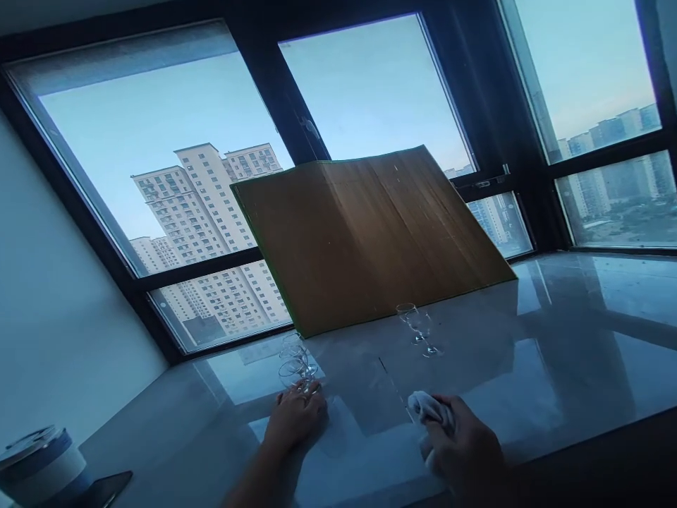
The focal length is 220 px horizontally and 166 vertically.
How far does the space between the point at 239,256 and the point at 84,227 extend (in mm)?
609

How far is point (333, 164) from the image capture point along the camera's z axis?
862 millimetres

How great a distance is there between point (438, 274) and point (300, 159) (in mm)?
788

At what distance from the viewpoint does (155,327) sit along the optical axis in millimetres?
935

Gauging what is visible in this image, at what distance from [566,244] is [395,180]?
2.850 ft

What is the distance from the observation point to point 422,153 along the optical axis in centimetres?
94.9

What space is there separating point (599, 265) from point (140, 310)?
1997 millimetres

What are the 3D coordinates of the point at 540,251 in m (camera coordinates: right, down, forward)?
(0.969, -0.018, 1.060)

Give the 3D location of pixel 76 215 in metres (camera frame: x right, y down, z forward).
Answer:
(-1.004, -0.197, 0.829)

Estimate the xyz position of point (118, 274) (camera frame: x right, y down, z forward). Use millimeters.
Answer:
(-902, 113, 887)

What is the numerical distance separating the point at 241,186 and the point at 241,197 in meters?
0.057

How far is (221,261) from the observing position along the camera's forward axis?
86.1 cm

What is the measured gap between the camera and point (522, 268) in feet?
3.679

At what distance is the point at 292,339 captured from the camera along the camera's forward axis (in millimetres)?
801

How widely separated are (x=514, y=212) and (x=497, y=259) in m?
0.412

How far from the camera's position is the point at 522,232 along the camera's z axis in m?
1.061

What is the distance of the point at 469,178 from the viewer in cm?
96.6

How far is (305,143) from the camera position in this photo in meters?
0.844
